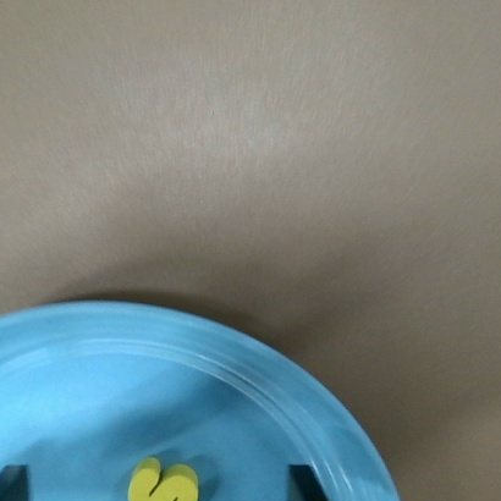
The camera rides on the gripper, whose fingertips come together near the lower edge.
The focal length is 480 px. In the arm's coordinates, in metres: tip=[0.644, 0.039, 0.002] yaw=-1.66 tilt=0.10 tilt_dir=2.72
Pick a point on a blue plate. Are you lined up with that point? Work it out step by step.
Blue plate: pixel (81, 390)
Spot straight below the gripper: (159, 477)
Offset right in the image ≈ -0.026 m
Offset up in the image ≈ 0.032 m
Image right, in the arm's axes = (cos(yaw), sin(yaw)) = (cos(-1.66), sin(-1.66)) = (-0.089, -0.996)
Image up, in the arm's axes = (-sin(yaw), cos(yaw)) = (0.996, -0.089)
Move = offset right * image right + offset up * image up = -0.026 * (-0.089, -0.996) + 0.032 * (0.996, -0.089) = (0.034, 0.023) m
Target = tip + move = (0.644, 0.039) + (0.034, 0.023) = (0.678, 0.062) m
Distance to move = sqrt(0.034^2 + 0.023^2) = 0.041 m
Lined up (within 0.02 m)? 0.041 >= 0.02, so no
